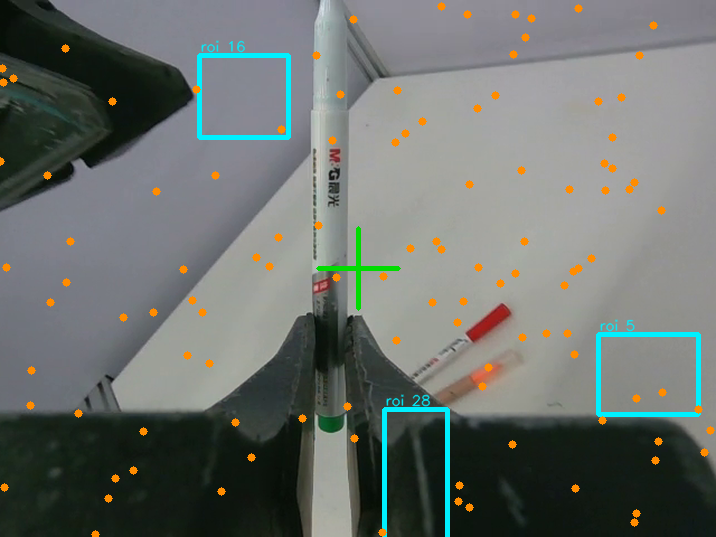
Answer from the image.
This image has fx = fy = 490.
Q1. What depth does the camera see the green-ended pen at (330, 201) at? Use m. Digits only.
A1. 0.128

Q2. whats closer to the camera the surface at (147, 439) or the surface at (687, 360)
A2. surface at (147, 439)

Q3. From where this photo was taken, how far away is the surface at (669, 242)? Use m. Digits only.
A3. 0.375

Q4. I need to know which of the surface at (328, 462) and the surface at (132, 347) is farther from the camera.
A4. surface at (132, 347)

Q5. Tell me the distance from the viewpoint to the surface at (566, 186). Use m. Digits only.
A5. 0.468

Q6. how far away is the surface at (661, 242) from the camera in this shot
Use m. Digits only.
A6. 0.378

